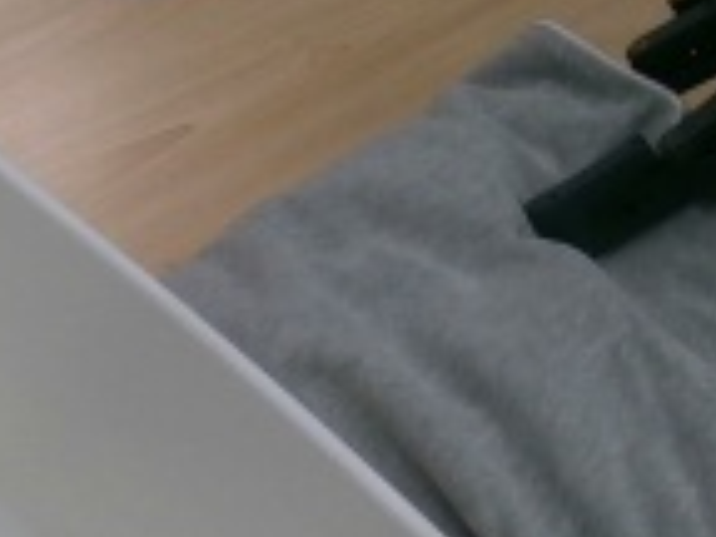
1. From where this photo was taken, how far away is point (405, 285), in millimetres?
279 mm
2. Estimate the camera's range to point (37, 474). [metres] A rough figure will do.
0.23 m
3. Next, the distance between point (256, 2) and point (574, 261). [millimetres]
218 mm
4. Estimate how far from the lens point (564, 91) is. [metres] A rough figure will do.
0.35 m
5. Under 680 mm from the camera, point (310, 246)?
yes
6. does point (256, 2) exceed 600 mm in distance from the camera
no
